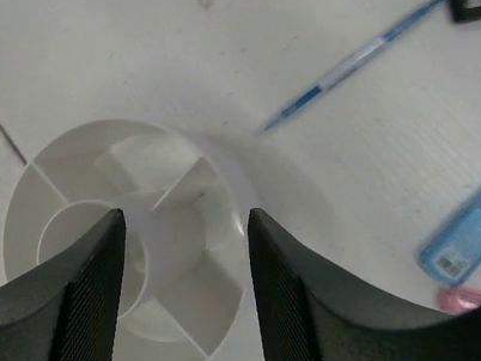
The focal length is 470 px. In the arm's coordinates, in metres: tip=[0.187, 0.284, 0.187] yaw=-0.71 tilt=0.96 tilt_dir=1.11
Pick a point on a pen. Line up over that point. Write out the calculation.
Pen: pixel (358, 59)
Going straight down, the gripper lands at: (276, 189)
Gap right in the image ≈ 0.054 m
Gap up in the image ≈ 0.085 m
Image right, in the arm's axes = (cos(yaw), sin(yaw)) = (cos(-0.71), sin(-0.71)) = (0.758, -0.652)
Image up, in the arm's axes = (-sin(yaw), cos(yaw)) = (0.652, 0.758)
Move = gap right · image right + gap up · image up = 0.054 · (0.758, -0.652) + 0.085 · (0.652, 0.758) = (0.096, 0.029) m
Goal = tip + move = (0.187, 0.284) + (0.096, 0.029) = (0.283, 0.313) m
Distance to move = √(0.096² + 0.029²) = 0.100 m
Lined up before moving (within 0.02 m)? 0.100 ≥ 0.02, so no
